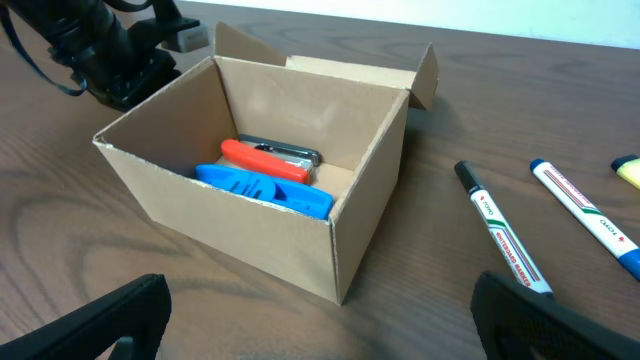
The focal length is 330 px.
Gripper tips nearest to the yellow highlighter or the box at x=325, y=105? box
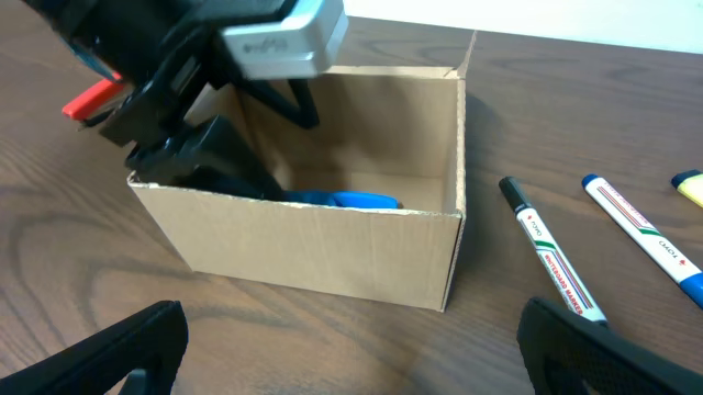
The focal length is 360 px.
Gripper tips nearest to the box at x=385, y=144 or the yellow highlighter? box
